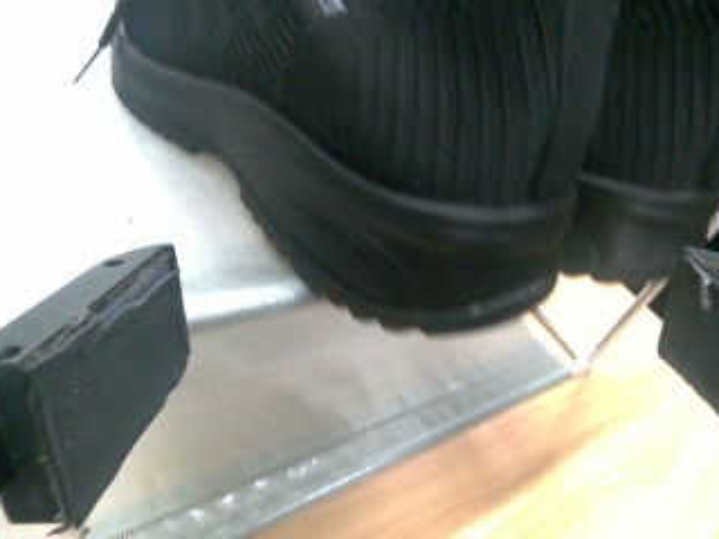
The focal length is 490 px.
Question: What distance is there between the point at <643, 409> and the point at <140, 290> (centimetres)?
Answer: about 46.9 cm

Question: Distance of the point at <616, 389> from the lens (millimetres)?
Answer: about 433 mm

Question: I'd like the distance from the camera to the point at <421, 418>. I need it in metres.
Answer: about 0.357 m

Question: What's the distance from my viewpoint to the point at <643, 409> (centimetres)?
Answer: about 42.3 cm

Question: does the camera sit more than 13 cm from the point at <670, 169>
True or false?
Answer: true

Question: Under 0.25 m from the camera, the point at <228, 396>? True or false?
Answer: false

